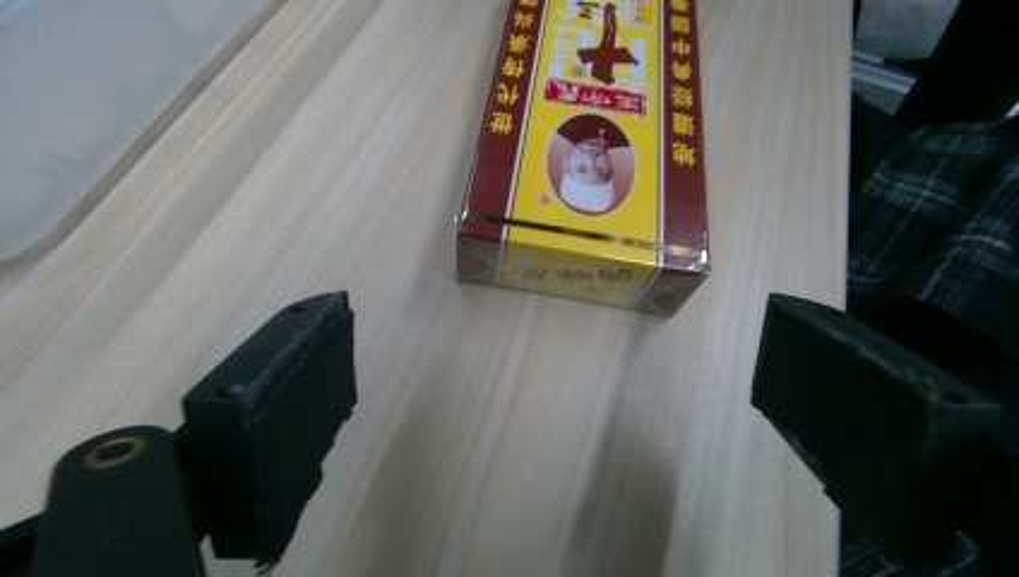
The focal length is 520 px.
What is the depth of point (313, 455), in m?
0.077
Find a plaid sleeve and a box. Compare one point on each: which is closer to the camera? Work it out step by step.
Plaid sleeve: pixel (936, 203), depth: about 23.4 cm
Box: pixel (582, 222), depth: about 12.1 cm
Comparison: 12.1 < 23.4
Closer to the camera: box
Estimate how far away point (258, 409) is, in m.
0.062
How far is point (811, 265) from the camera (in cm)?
15.5
